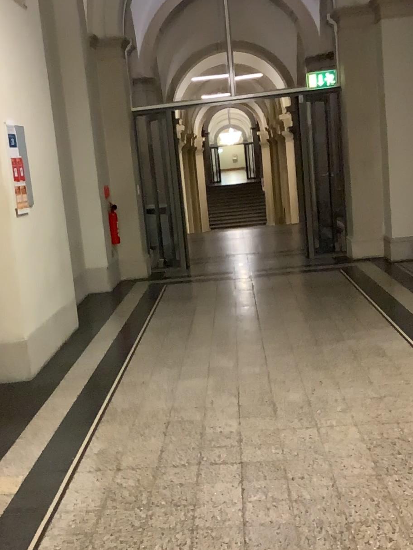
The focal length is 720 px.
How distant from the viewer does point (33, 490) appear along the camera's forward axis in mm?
3289

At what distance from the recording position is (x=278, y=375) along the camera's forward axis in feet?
15.5

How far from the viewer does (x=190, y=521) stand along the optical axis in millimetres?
2912

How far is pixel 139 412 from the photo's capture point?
167 inches

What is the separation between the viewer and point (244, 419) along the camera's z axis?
13.1ft

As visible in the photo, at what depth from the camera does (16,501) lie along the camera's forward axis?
126 inches

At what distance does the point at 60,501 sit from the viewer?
316 cm

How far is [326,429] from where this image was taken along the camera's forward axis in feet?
12.3

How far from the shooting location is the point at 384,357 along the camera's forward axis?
16.0ft
